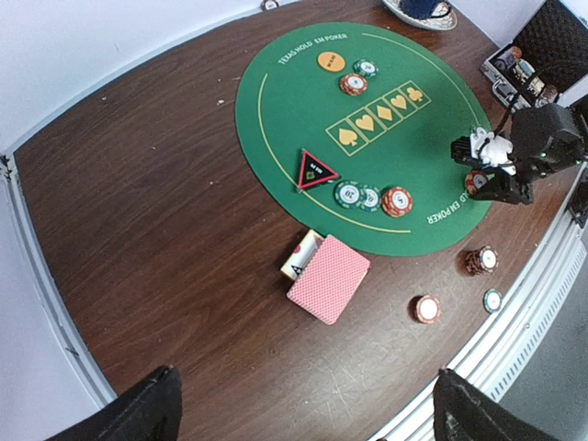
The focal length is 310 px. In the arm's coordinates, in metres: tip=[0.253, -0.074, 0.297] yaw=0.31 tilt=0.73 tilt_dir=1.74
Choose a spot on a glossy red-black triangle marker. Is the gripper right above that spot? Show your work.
Glossy red-black triangle marker: pixel (315, 172)
Going straight down, the gripper lands at: (276, 339)
Offset right in the image ≈ 0.048 m
Offset up in the image ≈ 0.223 m
Image right, in the arm's axes = (cos(yaw), sin(yaw)) = (cos(0.31), sin(0.31)) = (0.952, 0.305)
Image up, in the arm's axes = (-sin(yaw), cos(yaw)) = (-0.305, 0.952)
Move = offset right × image right + offset up × image up = 0.048 × (0.952, 0.305) + 0.223 × (-0.305, 0.952) = (-0.022, 0.227) m
Target = tip + move = (0.253, -0.074) + (-0.022, 0.227) = (0.231, 0.153) m
Distance to move = √((-0.022)² + 0.227²) = 0.228 m
Lined up (within 0.02 m)? 0.228 ≥ 0.02, so no
